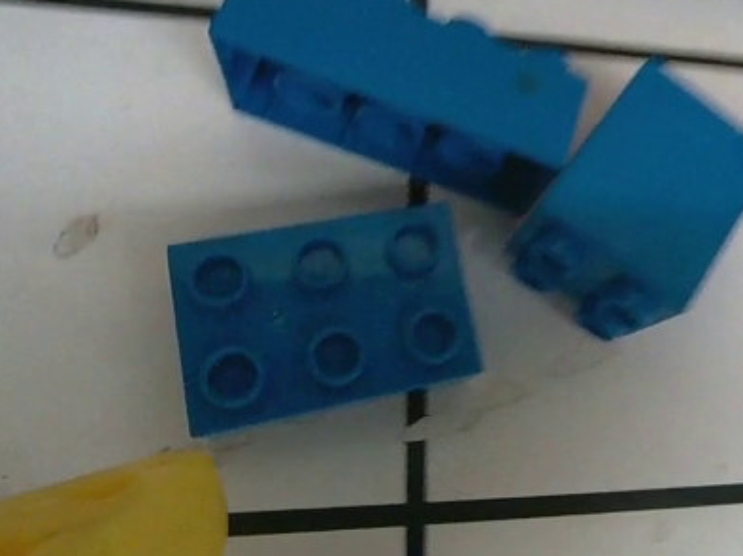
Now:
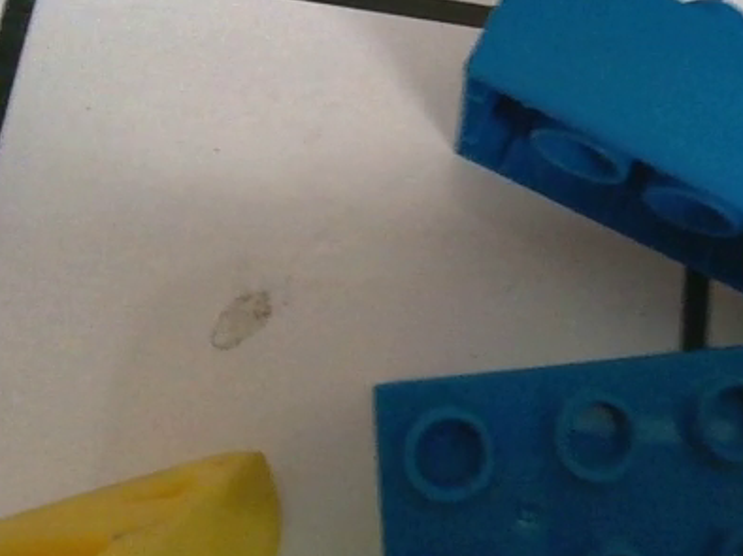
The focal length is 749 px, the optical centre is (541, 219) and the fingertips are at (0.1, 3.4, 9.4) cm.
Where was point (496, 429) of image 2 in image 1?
[250, 261]
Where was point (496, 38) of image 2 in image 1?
[228, 15]
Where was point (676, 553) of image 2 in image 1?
[378, 328]
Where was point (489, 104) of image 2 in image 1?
[247, 70]
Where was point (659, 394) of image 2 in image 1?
[364, 237]
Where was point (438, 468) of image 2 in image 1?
[211, 288]
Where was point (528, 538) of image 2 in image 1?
[279, 329]
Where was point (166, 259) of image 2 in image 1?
[13, 198]
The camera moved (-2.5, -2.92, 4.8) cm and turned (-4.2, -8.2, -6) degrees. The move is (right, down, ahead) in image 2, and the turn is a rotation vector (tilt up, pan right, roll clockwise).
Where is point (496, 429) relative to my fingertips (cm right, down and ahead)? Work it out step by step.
In image 1: (250, 261)
Lens distortion: small
Without the rotation = (250, 261) rotated by (4.2, 8.2, 6) degrees = (368, 182)
Shift in y = 182 - 429 = -247 px
Pixels from centre = 182 - 219 = -37 px
Depth = (focal length * move down - pixels from centre * move ahead) / shift = (749 * (-2.92) - (-37) * 4.8) / (-247) = (-2187.08 - (-177.6)) / (-247) = -2009.48 / (-247) = 8.1 cm
Right of the camera = (x - centre x) * depth / focal length = (496 - 541) * 8.1 / 749 = -0.5 cm
Down from the camera = (y - centre y) * depth / focal length = (429 - 219) * 8.1 / 749 = 2.3 cm
From the fingertips = (right, down, depth) - fingertips = (-0.5, 2.3, 8.1) - (0.1, 3.4, 9.4) = (-0.6, -1.1, -1.3) cm
Would closing now pinch that exact spot? maybe
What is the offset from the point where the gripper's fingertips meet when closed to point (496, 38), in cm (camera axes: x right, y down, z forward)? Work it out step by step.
In image 1: (228, 15)
Lens distortion: small
Without the rotation = (228, 15) rotated by (4.2, 8.2, 6) degrees = (367, -60)
Shift in x = 367 - 496 = -129 px
Pixels from centre = 367 - 541 = -174 px
Depth = (focal length * move right - pixels from centre * move ahead) / shift = (749 * (-2.5) - (-174) * 4.8) / (-129) = (-1872.5 - (-835.2)) / (-129) = -1037.3 / (-129) = 8.0 cm
Right of the camera = (x - centre x) * depth / focal length = (496 - 541) * 8.0 / 749 = -0.5 cm
Down from the camera = (y - centre y) * depth / focal length = (38 - 219) * 8.0 / 749 = -1.9 cm
From the fingertips = (right, down, depth) - fingertips = (-0.5, -1.9, 8.0) - (0.1, 3.4, 9.4) = (-0.6, -5.3, -1.4) cm
Would closing now pinch that exact spot? no
